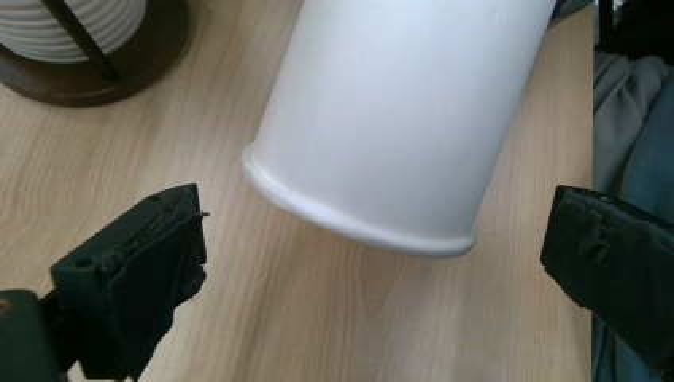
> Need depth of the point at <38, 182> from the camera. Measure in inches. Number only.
6.5
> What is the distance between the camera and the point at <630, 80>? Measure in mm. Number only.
244
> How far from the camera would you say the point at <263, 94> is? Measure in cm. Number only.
19.5
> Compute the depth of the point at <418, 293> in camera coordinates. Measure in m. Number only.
0.181
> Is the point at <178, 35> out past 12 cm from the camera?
yep
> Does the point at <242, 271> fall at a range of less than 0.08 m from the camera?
nope
